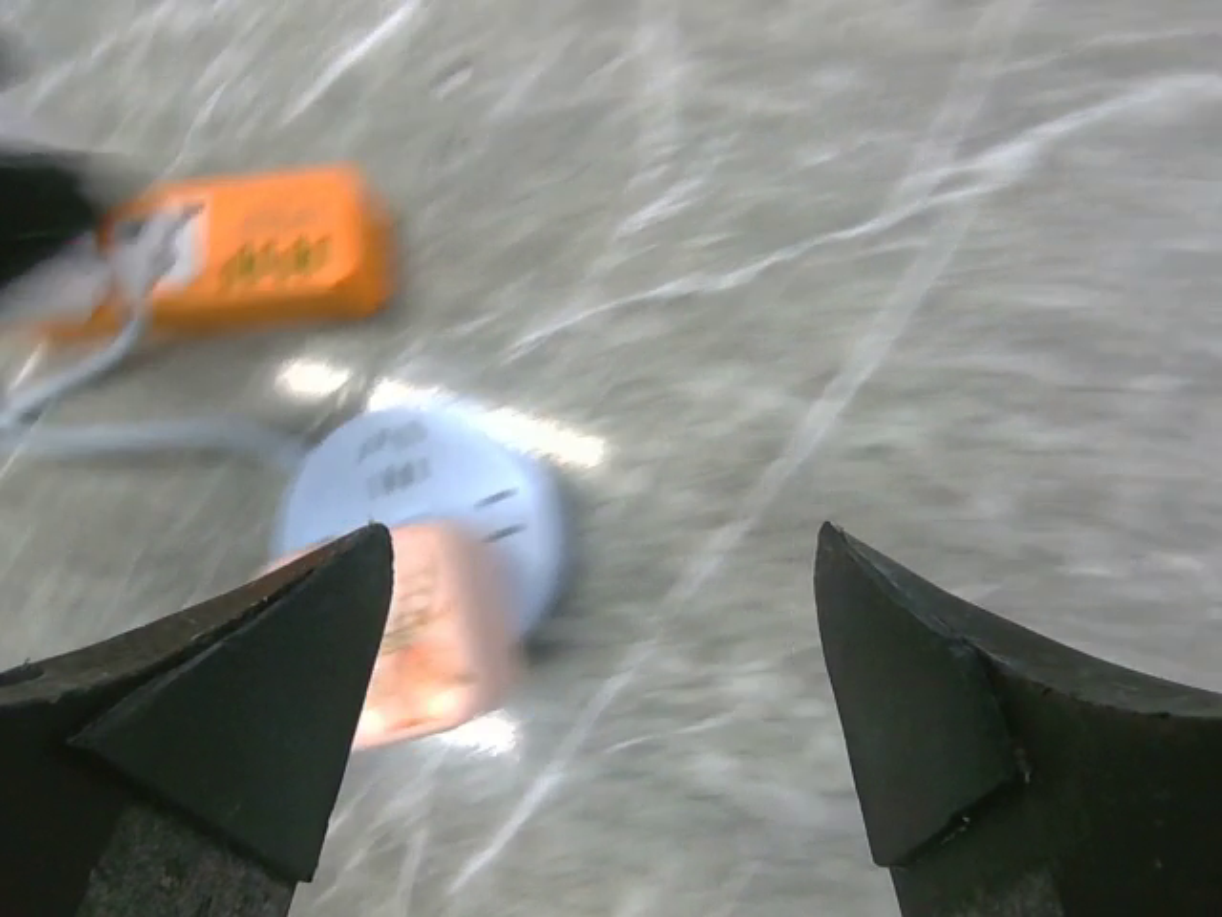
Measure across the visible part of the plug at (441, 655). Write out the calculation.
Physical span: about 5.8 cm
Endpoints: (427, 735), (463, 531)
Span in the image = sqrt((463 - 427)^2 + (735 - 531)^2) = 207 px
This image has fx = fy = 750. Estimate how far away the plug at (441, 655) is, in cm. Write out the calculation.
Distance = focal length * physical span / span in the image = 750 * 5.8 / 207 = 21.0 cm
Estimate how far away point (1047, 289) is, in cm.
28.8
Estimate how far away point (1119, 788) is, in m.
0.055
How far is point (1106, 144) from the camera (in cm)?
29.5
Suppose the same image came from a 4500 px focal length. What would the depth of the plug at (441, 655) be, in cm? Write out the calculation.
Distance = focal length * physical span / span in the image = 4500 * 5.8 / 207 = 126.1 cm
